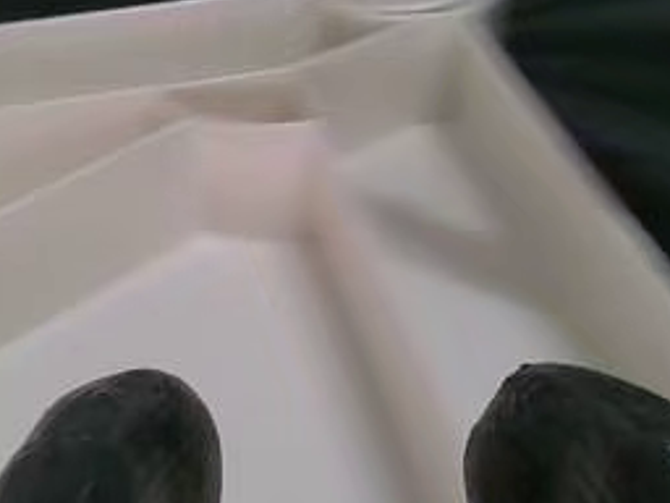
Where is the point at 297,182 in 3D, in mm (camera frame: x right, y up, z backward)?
(-10, 17, -270)

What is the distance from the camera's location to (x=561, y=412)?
85 millimetres

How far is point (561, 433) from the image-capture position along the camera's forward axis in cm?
8.3

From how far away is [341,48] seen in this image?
283 mm

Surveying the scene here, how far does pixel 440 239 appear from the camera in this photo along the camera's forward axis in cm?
26.6

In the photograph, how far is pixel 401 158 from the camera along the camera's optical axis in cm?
29.4

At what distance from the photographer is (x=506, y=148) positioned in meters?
0.28

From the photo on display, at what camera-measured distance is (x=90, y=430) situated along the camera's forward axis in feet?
0.26

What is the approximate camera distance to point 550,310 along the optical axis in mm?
244

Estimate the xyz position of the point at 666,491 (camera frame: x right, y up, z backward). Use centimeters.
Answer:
(2.2, -1.6, -7.0)

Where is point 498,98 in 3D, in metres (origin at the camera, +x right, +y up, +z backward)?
(0.042, 0.039, -0.283)

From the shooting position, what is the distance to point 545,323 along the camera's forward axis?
0.790ft
